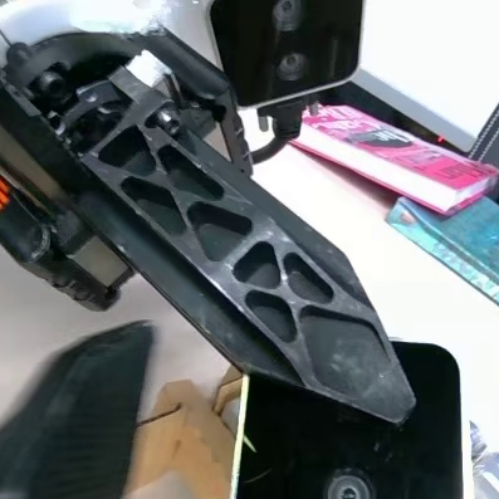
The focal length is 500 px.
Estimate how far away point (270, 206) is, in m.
0.098
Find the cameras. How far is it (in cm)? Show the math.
Position in the image: (350, 484)
Endpoints: (236, 443), (469, 465)
Size in pixels = sqrt((469 - 236)**2 + (465 - 443)**2) = 234 px
Real size ~ 4.5 cm
Depth = focal length * real size / size in pixels = 500 * 4.5 / 234 = 9.6 cm
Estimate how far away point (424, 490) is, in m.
0.093
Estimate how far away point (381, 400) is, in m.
0.091
